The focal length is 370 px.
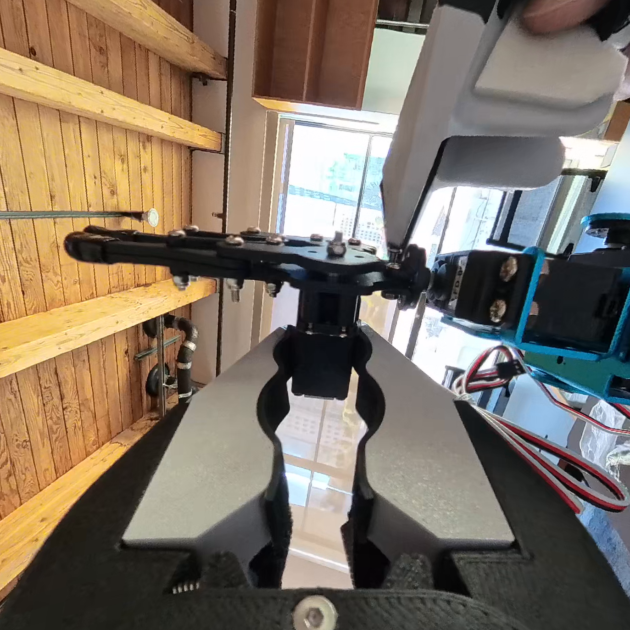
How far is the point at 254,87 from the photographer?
2932mm

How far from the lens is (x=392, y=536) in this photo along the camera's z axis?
64 millimetres

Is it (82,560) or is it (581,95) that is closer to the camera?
(82,560)

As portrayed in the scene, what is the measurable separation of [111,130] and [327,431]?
3.32m

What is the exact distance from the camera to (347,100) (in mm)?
2961

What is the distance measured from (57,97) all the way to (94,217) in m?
0.79

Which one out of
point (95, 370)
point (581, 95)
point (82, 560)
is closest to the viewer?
point (82, 560)

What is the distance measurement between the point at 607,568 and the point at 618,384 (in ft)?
0.23

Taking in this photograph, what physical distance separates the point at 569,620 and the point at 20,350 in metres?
2.34

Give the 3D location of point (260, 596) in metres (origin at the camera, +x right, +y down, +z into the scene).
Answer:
(-0.008, 0.040, 0.048)

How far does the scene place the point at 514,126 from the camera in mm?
122

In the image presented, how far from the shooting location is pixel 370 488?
0.222 ft

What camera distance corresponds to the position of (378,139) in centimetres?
337.2

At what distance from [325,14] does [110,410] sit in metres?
3.34

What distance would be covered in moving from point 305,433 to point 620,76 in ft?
14.41

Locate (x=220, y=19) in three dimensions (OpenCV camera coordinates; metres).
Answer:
(-0.706, -2.203, 3.173)

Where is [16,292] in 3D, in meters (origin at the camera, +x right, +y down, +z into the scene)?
(-1.632, -0.096, 2.118)

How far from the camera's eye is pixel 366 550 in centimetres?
17.2

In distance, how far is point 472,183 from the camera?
0.15 meters

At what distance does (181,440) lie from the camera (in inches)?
3.20

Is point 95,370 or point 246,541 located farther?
point 95,370

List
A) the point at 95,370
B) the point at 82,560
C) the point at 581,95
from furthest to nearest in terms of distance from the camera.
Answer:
the point at 95,370, the point at 581,95, the point at 82,560
